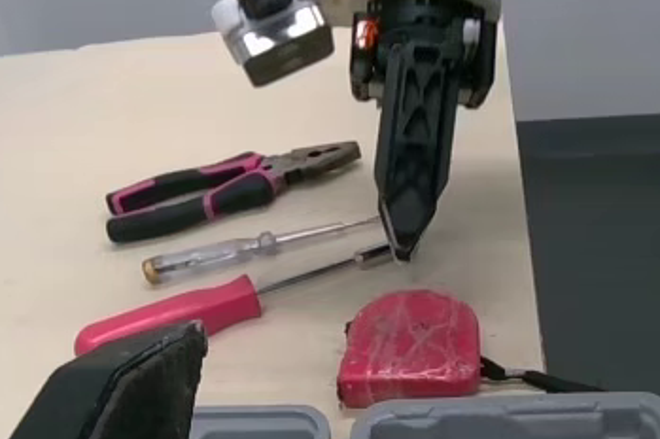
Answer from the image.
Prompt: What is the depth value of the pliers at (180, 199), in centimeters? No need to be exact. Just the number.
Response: 45

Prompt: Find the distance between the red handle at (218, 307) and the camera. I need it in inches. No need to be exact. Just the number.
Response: 14

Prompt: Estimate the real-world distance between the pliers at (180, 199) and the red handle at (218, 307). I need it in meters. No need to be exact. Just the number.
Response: 0.13

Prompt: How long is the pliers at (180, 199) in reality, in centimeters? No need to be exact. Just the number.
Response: 15

